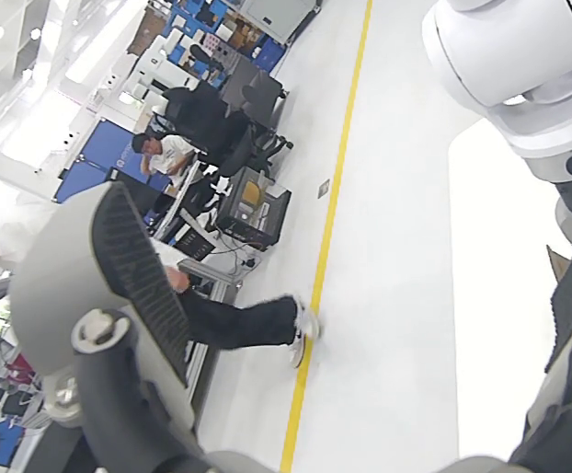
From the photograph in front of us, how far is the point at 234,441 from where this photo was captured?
2.50 metres

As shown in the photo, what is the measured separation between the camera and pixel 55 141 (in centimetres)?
750.2

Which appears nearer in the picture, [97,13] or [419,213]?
[419,213]

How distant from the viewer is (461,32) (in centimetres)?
22.3

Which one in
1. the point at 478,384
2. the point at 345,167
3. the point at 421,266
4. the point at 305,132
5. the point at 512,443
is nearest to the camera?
the point at 512,443

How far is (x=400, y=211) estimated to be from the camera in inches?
82.04

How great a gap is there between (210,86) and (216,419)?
127.21 inches

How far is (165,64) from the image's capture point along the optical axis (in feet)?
15.58

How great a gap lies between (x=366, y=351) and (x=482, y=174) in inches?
50.86

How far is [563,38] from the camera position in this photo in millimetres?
198

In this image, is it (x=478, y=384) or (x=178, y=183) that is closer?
(x=478, y=384)

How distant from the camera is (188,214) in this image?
133.73 inches

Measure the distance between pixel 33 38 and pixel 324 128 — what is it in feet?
21.56

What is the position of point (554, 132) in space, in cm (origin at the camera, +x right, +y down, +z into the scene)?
(16.0, -6.2, 23.9)

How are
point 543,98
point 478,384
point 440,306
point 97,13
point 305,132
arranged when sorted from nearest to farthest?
point 543,98, point 478,384, point 440,306, point 305,132, point 97,13

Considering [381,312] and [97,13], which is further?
[97,13]

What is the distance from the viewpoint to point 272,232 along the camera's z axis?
3343mm

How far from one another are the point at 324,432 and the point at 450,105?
1640mm

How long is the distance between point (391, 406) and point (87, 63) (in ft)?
26.10

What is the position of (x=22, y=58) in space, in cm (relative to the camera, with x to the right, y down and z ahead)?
(-440.4, -297.4, 766.7)

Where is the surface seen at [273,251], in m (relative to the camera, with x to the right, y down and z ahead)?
(-0.086, 0.110, 3.300)

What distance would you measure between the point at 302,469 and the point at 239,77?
4142 millimetres

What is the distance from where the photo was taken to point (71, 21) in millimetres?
7638
